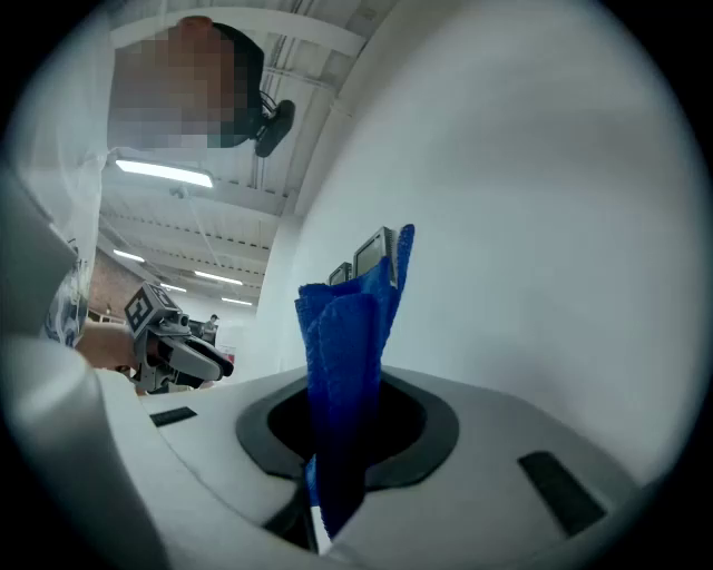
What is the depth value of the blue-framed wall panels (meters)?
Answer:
I can't spot any blue-framed wall panels.
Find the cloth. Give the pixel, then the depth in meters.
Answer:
(340, 357), 0.073 m
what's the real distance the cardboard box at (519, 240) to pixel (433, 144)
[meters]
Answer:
I can't answer that: there isn't a cardboard box in the photo.
